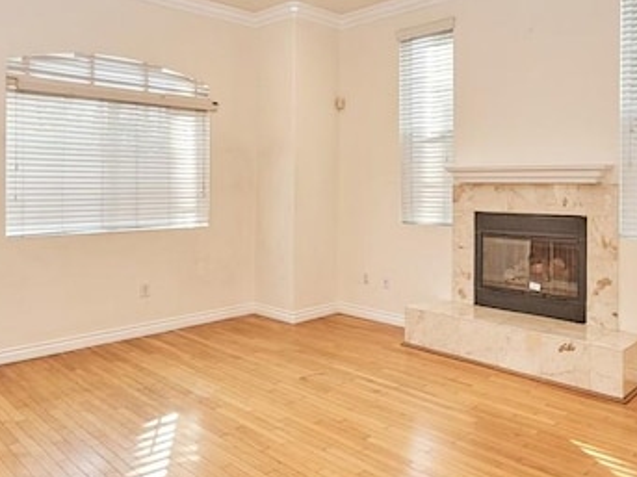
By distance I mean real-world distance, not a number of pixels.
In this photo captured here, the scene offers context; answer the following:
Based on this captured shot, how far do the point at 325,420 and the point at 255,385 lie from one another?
0.72 meters

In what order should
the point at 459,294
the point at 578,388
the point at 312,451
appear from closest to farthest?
the point at 312,451, the point at 578,388, the point at 459,294

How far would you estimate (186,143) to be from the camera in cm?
527

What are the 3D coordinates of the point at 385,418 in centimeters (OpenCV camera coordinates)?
(37, 102, 346)

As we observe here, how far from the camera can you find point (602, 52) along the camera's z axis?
162 inches

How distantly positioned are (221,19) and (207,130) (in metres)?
1.10

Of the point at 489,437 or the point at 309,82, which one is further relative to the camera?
the point at 309,82

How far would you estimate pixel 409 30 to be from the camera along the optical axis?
5.22 metres

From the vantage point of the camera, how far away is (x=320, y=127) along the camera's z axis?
5733 mm

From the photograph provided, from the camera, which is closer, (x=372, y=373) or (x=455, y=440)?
(x=455, y=440)

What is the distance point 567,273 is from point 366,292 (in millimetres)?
1962

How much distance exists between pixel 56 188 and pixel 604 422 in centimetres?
403

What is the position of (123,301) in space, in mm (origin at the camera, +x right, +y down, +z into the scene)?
(-1673, 527, 4918)

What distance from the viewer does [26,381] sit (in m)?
3.90

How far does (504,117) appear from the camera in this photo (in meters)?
4.70

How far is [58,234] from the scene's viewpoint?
4.44 m

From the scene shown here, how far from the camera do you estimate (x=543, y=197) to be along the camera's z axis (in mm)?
4495

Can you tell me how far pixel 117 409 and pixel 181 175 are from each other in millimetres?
2381

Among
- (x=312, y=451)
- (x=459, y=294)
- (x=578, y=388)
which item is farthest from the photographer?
(x=459, y=294)

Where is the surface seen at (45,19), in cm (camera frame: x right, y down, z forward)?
(-210, -169, 420)

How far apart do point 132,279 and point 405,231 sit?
2493 millimetres

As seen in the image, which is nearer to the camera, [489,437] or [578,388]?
[489,437]

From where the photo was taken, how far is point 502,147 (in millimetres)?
4738
